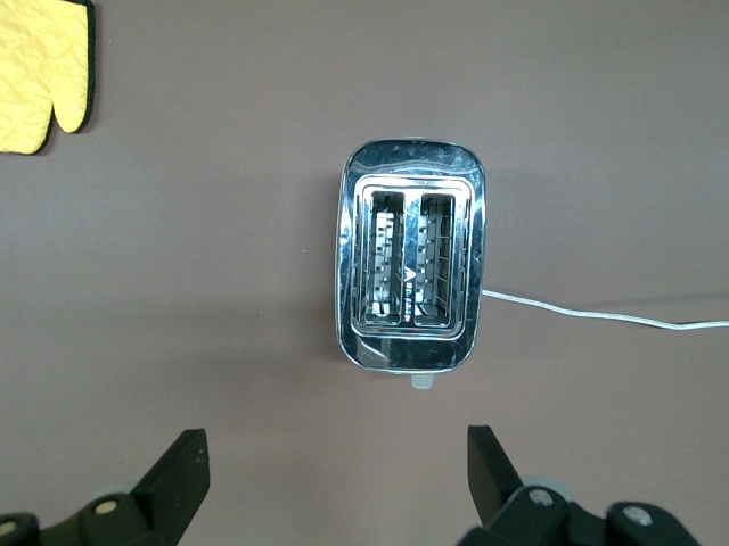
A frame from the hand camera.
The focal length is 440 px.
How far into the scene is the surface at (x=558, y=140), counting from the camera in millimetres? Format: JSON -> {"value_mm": 624}
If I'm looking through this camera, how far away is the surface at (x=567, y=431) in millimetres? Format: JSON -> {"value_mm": 662}
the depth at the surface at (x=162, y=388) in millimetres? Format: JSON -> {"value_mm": 664}
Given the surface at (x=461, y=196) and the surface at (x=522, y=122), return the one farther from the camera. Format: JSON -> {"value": "surface at (x=522, y=122)"}
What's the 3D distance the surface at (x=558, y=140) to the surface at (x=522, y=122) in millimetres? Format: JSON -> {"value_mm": 58}
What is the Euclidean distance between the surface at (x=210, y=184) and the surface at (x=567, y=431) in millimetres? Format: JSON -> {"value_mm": 646}
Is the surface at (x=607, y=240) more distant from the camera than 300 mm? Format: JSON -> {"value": true}
